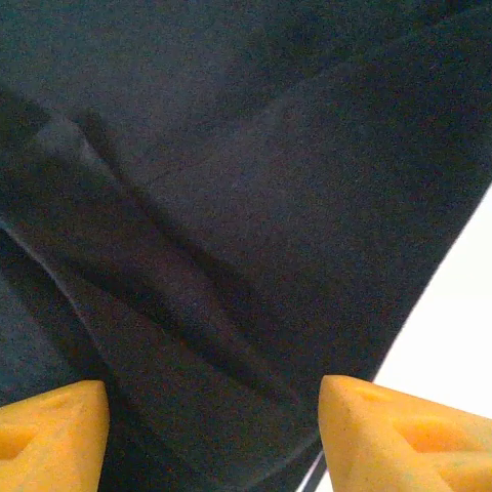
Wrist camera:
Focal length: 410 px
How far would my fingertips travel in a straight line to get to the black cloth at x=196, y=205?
6.2 cm.

